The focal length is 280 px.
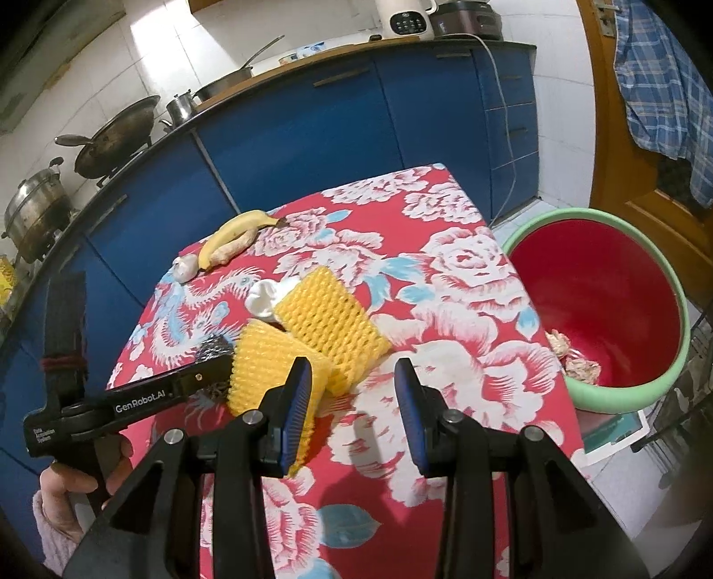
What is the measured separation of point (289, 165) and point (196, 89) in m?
0.654

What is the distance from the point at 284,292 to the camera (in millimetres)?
226

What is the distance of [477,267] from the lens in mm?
228

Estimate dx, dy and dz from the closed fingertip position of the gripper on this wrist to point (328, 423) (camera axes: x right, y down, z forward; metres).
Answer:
(-0.019, 0.053, 0.045)

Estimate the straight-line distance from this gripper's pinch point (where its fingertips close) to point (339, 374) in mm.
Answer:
60

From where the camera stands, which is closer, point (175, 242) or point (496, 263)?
point (496, 263)

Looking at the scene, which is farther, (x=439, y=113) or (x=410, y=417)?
(x=439, y=113)

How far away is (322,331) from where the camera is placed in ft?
0.648

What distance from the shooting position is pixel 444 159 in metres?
0.766

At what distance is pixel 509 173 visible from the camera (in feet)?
3.011

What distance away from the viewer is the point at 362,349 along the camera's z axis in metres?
0.189

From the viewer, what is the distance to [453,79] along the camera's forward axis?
59.9cm

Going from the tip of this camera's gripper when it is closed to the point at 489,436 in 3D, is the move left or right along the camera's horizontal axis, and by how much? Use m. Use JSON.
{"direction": "right", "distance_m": 0.042}

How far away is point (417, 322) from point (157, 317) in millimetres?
402

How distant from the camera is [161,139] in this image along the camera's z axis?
40.7 cm

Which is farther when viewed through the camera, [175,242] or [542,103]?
[542,103]

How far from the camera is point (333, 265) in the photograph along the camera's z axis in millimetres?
294

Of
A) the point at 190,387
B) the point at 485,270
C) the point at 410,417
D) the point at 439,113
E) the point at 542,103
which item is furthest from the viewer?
the point at 542,103

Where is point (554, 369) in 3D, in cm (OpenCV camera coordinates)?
(13.5, 5.1, 14.5)

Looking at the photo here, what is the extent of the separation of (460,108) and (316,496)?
0.966 metres

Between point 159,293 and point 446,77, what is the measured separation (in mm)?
925

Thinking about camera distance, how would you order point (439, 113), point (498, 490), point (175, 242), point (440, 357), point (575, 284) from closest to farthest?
point (498, 490) → point (440, 357) → point (575, 284) → point (175, 242) → point (439, 113)

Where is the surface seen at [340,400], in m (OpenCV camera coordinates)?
(-0.010, 0.075, 0.186)

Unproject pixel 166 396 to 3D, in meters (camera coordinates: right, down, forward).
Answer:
(-0.108, 0.058, 0.122)

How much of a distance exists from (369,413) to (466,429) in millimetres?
112

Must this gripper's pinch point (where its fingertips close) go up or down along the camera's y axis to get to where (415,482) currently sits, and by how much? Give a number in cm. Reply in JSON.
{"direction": "down", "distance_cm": 7.4}

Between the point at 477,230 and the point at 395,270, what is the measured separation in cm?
10.0
